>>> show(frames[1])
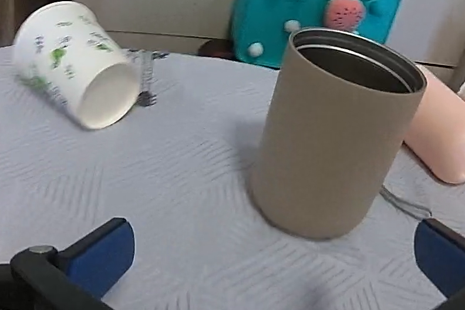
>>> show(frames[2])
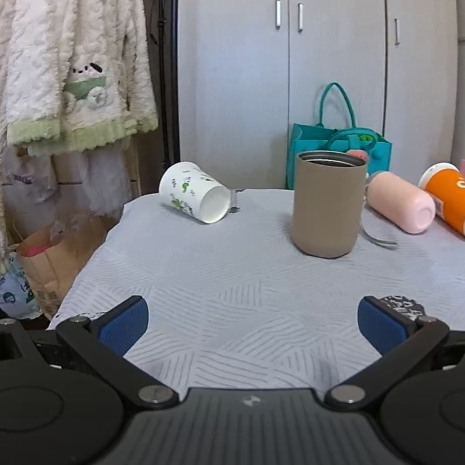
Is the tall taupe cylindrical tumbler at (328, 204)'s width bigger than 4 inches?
No
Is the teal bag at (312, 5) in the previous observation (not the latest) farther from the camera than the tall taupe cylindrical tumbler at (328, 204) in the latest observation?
Yes
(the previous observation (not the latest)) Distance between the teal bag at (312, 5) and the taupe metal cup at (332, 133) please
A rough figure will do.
Approximately 23 inches
